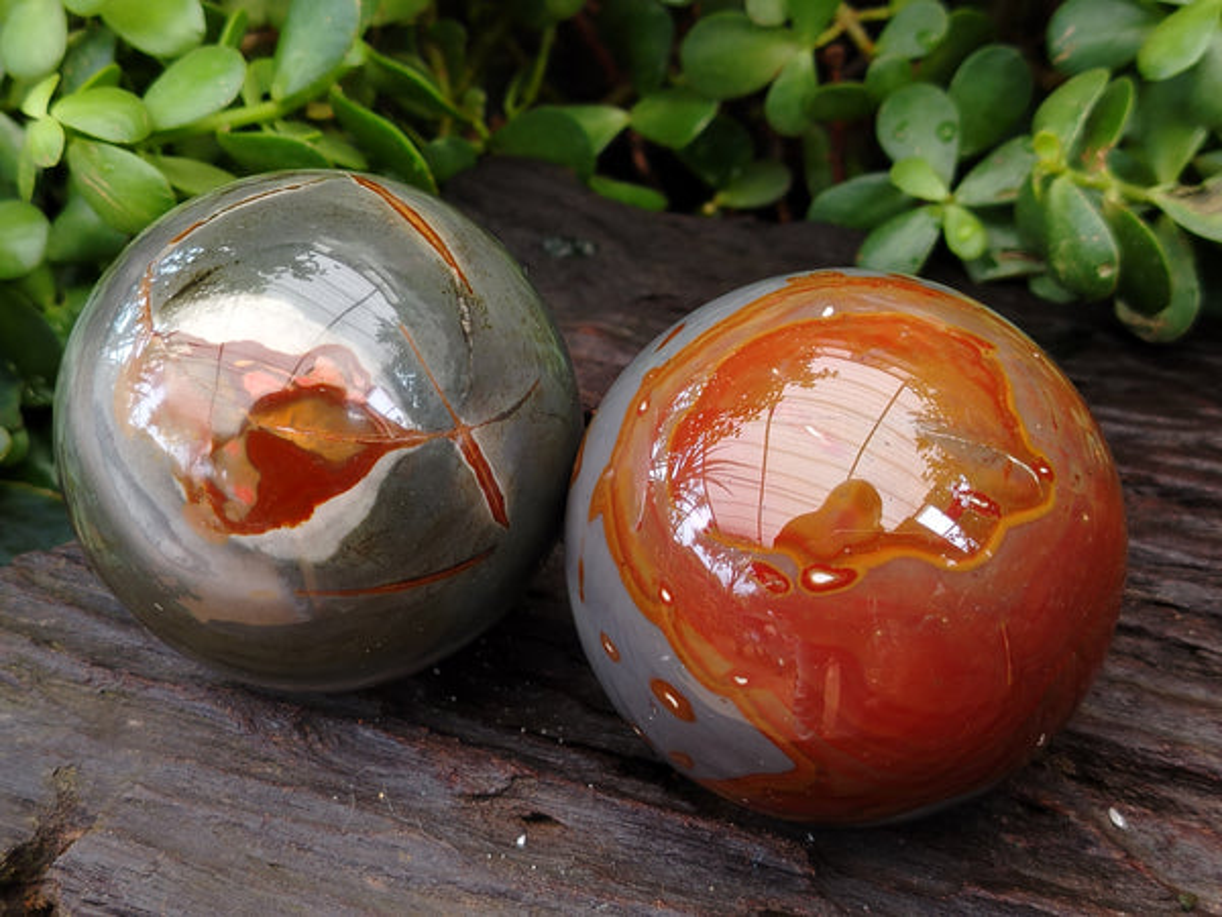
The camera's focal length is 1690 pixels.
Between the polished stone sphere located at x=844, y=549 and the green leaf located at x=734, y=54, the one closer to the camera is the polished stone sphere.
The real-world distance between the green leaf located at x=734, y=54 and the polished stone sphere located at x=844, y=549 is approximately 110 millimetres.
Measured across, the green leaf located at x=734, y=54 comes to 13 millimetres.
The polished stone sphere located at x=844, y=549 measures 62 millimetres across.
